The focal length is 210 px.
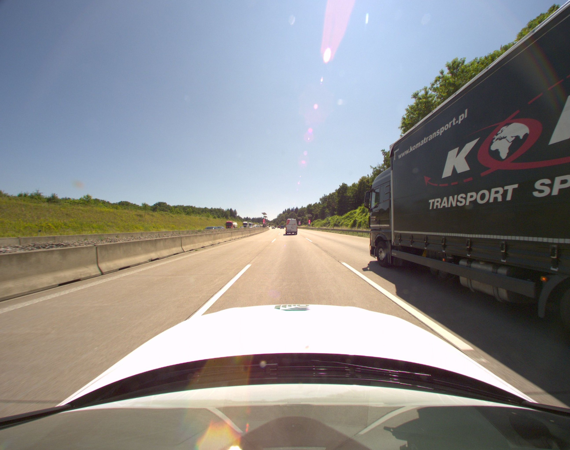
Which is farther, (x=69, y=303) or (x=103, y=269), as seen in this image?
(x=103, y=269)

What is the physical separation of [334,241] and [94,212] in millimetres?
43787

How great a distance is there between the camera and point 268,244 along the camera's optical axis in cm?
1813

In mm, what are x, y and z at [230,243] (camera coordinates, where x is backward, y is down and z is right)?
(-20046, 1855, -5492)

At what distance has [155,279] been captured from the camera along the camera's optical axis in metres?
6.44

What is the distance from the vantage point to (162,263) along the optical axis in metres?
9.24

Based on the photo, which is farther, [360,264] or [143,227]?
[143,227]

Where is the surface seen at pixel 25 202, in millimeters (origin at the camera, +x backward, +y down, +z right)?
(-30808, -2984, -38005)

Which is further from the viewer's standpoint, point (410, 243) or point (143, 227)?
point (143, 227)

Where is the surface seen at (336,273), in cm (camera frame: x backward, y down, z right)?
(-671, 153, 149)

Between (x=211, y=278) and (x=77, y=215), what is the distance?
42.1 m

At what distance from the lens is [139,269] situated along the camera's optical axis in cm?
803

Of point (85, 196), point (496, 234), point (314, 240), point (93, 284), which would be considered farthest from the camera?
point (85, 196)

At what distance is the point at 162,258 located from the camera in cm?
1077

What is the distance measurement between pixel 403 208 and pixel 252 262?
19.8 ft

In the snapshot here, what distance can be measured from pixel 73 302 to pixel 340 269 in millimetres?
6862

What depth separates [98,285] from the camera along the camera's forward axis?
236 inches

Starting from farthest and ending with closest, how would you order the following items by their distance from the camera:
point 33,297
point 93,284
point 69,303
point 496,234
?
point 93,284, point 33,297, point 69,303, point 496,234

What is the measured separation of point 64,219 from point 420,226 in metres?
44.2

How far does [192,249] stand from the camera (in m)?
14.3

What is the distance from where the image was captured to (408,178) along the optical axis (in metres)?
5.76

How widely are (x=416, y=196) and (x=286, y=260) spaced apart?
5770 millimetres

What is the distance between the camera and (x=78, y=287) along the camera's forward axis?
5.71m
